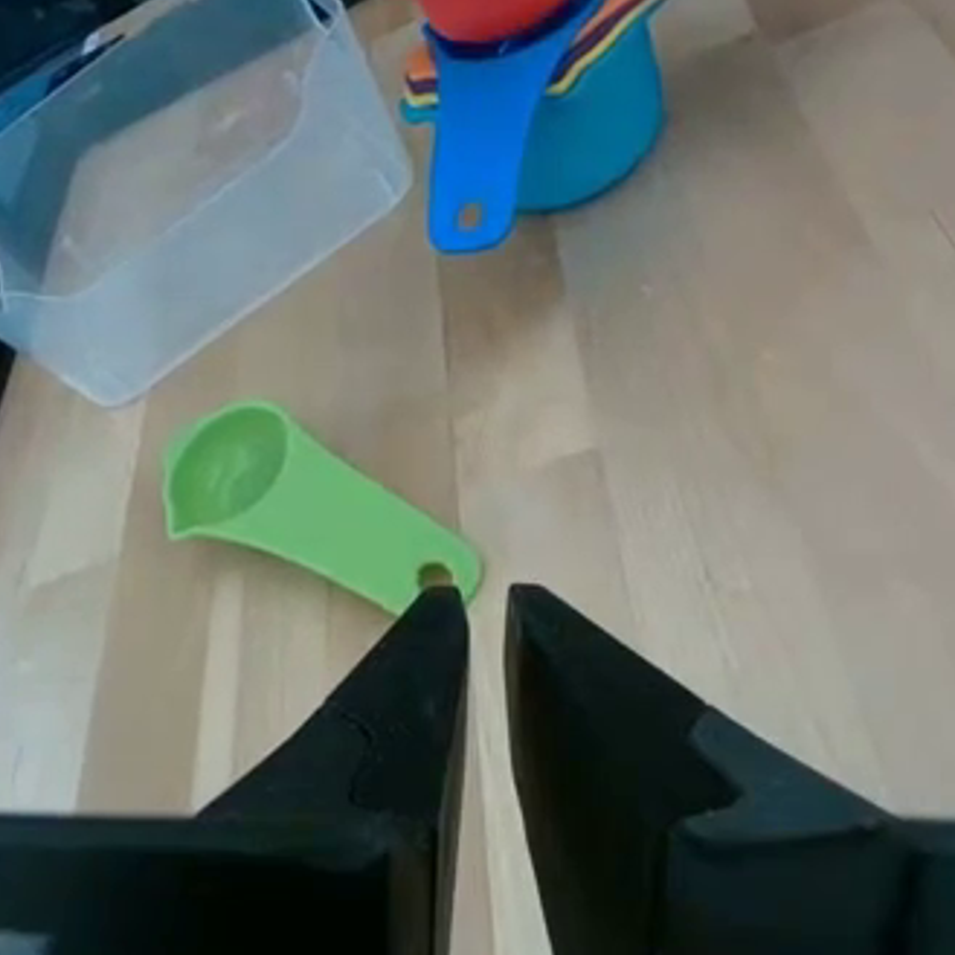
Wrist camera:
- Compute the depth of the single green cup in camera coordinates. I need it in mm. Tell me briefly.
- Looks like 298 millimeters.
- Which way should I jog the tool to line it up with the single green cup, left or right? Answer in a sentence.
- That's left.
